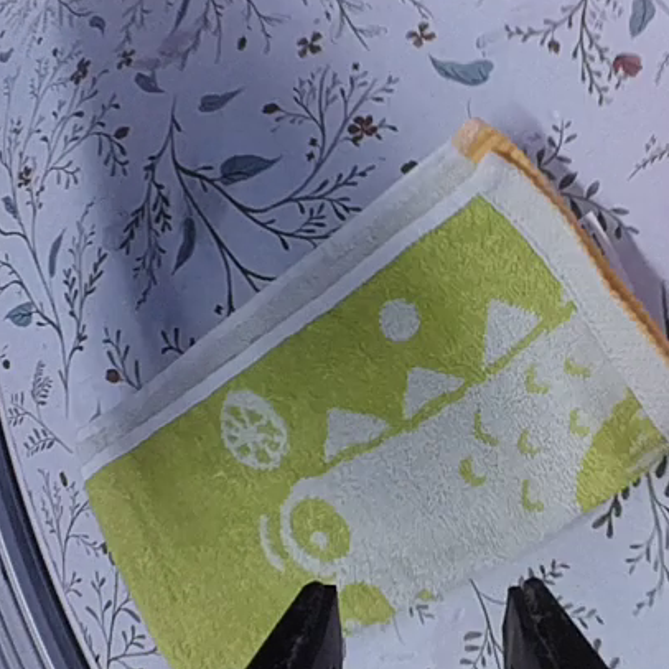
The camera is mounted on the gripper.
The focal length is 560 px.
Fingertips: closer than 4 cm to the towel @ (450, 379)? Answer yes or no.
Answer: no
